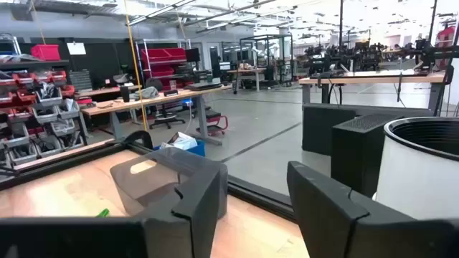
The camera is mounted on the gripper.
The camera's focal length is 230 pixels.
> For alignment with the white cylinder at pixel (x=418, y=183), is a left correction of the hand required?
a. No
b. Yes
a
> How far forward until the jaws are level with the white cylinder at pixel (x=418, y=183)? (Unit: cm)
1.3 centimetres.
